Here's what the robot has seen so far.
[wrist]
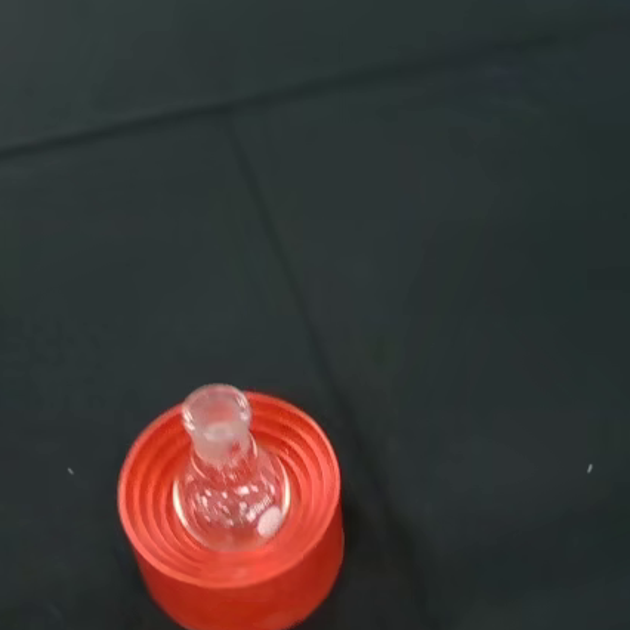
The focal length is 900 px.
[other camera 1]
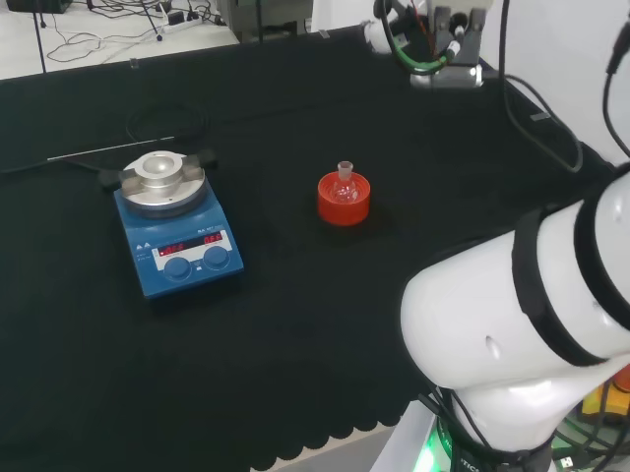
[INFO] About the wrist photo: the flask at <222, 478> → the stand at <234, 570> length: 3.6 cm
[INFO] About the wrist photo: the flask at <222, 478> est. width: 4.2 cm
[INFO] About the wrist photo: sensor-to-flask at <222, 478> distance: 36.3 cm
